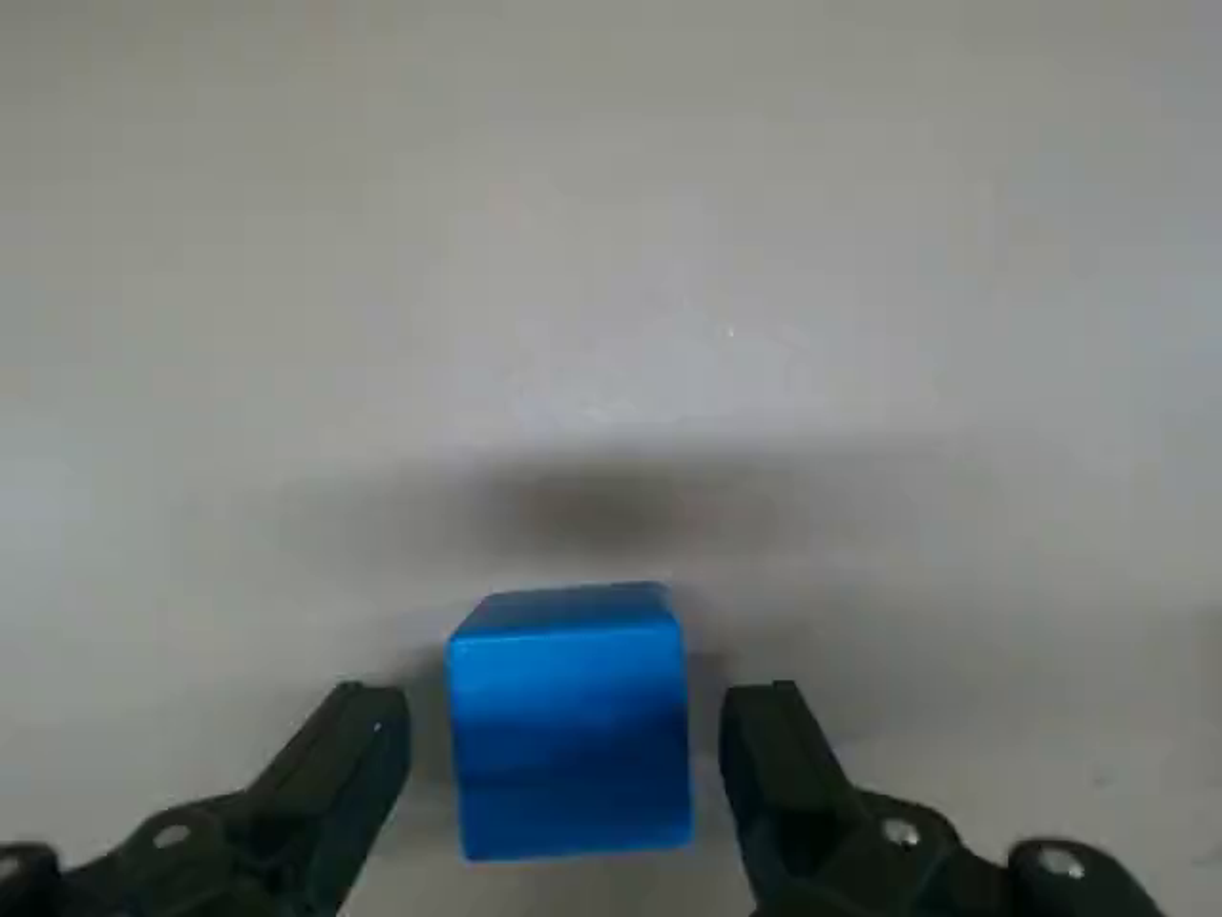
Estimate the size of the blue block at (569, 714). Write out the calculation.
Physical size ≈ 6.1 cm
Edge pixels: (559, 588), (580, 853)
Apparent size = √((580 − 559)² + (853 − 588)²) = 266 px
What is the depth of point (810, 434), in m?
0.199
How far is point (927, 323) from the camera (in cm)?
19.8
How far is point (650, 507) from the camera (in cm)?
19.9
